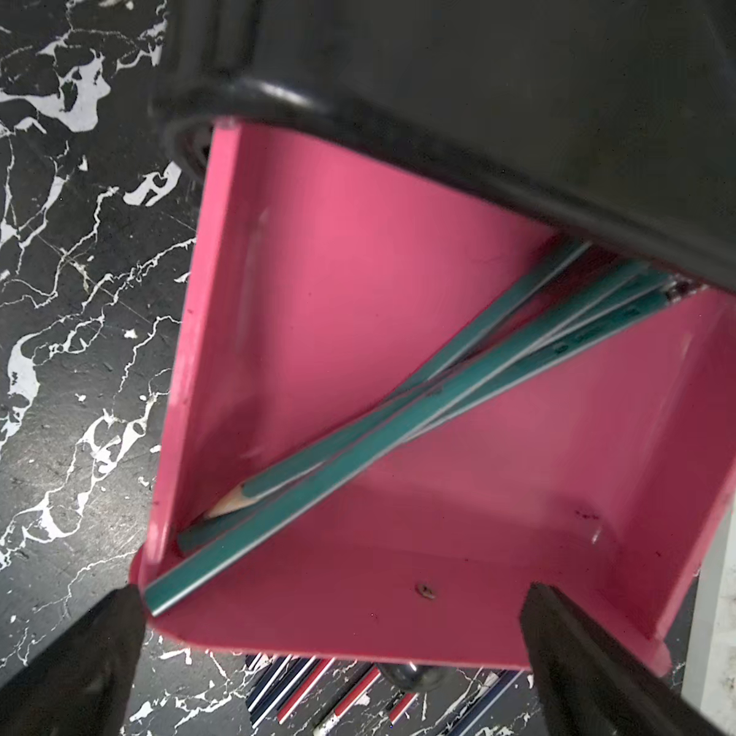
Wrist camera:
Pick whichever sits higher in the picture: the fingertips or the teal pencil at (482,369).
The teal pencil at (482,369) is higher in the picture.
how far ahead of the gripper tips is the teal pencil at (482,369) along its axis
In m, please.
Around 0.050 m to go.
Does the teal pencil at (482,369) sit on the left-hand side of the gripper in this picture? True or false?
False.
